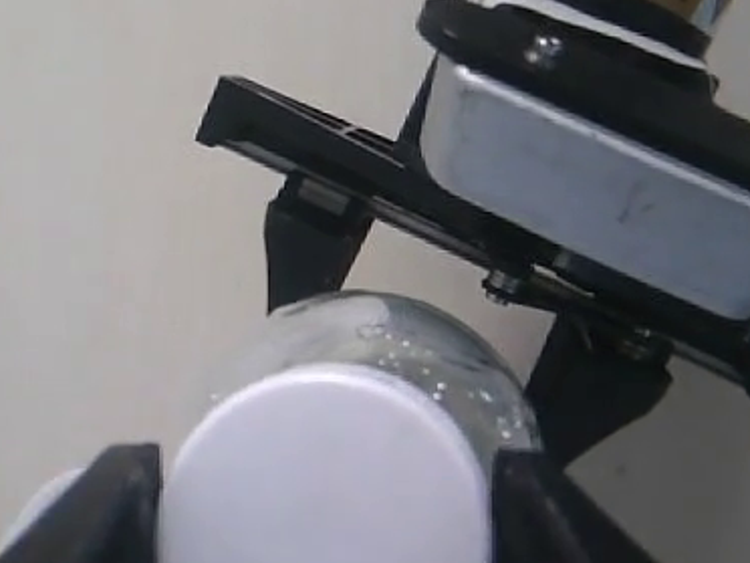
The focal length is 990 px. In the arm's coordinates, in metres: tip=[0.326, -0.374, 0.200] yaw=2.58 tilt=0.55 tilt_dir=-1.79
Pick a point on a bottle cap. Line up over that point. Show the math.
Bottle cap: at (331, 545)
Where the gripper would land: (338, 523)
Offset right in the image ≈ 0.001 m
Offset up in the image ≈ 0.000 m
Image right, in the arm's axes = (cos(yaw), sin(yaw)) = (cos(2.58), sin(2.58)) = (-0.846, 0.533)
Image up, in the arm's axes = (-sin(yaw), cos(yaw)) = (-0.533, -0.846)
Move = offset right · image right + offset up · image up = 0.001 · (-0.846, 0.533) + 0.000 · (-0.533, -0.846) = (-0.001, 0.001) m
New position = tip + move = (0.326, -0.374) + (-0.001, 0.001) = (0.325, -0.373) m
Length of the move = √((-0.001)² + 0.001²) = 0.001 m
Lined up before the move (within 0.02 m)? 0.001 < 0.02, so yes
